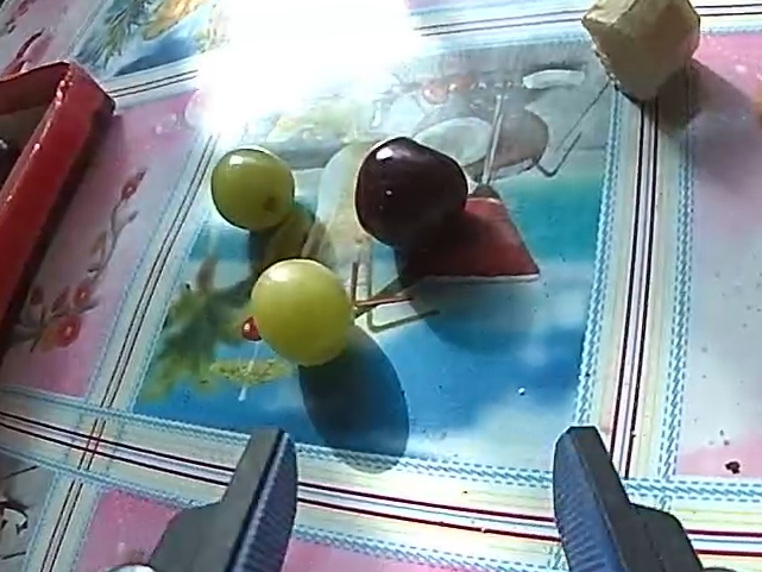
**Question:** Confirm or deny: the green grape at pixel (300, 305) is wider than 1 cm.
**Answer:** yep

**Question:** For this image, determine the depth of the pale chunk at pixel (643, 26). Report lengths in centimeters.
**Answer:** I'd estimate 17.0 cm.

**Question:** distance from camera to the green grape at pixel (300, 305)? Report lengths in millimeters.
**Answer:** 167 mm from the camera.

